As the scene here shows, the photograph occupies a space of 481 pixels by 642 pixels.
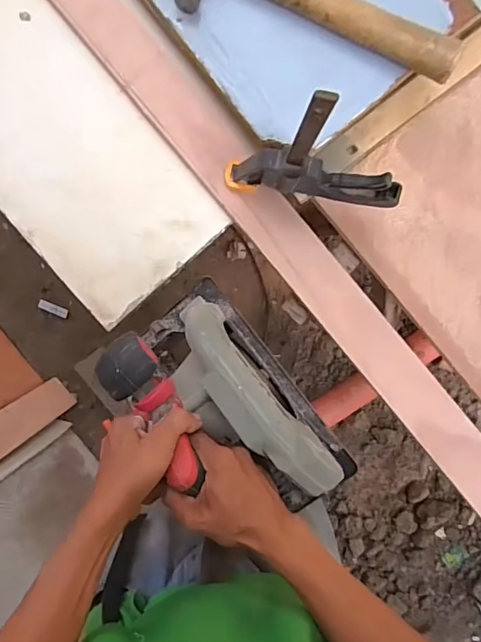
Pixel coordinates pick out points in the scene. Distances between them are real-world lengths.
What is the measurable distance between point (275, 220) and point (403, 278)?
7.51 inches

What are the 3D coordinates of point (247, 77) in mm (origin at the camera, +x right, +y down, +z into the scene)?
(4, -272, 598)

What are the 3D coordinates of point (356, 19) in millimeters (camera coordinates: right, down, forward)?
(119, -316, 580)

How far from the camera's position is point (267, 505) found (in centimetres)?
41.5

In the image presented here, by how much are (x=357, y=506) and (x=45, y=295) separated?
1.007 meters

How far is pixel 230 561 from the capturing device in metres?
0.520

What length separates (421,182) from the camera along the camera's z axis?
66.7 centimetres

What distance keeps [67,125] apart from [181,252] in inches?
8.64

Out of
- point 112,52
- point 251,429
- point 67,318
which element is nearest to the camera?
point 251,429

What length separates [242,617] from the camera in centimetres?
36.4

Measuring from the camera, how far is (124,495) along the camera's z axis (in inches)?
15.00

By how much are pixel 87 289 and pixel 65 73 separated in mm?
270

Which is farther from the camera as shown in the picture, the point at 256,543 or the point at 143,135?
the point at 143,135

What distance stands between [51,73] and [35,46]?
0.037 meters

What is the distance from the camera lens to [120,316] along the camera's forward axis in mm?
655

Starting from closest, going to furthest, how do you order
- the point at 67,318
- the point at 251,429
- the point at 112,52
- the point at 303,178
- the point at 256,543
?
the point at 256,543 < the point at 251,429 < the point at 303,178 < the point at 112,52 < the point at 67,318

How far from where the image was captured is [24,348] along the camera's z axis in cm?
126.4

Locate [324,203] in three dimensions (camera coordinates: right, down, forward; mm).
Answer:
(106, -149, 673)

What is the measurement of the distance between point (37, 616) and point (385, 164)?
634 mm

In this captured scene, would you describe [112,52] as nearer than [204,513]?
No

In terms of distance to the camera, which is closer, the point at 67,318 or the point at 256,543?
the point at 256,543

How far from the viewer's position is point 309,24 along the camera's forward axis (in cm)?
58.8

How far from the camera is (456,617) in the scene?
1.252 meters
